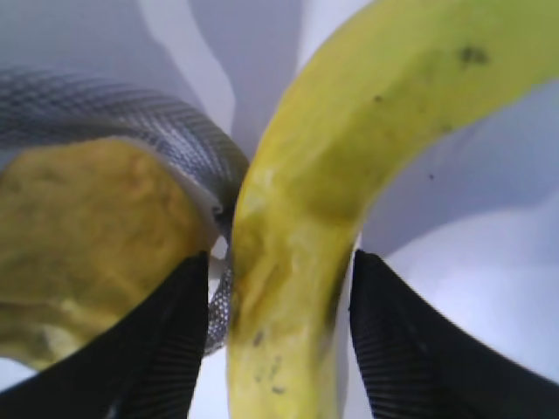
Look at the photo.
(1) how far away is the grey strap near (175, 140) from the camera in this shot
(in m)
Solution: 0.133 meters.
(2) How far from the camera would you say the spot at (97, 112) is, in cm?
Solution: 13.2 centimeters.
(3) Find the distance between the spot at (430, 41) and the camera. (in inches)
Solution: The spot at (430, 41) sits about 3.2 inches away.
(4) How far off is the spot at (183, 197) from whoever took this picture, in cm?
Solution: 13.6 centimeters.
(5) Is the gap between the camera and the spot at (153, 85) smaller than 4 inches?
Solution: No.
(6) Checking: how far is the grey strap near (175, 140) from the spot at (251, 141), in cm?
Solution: About 2.3 centimeters, straight-line.
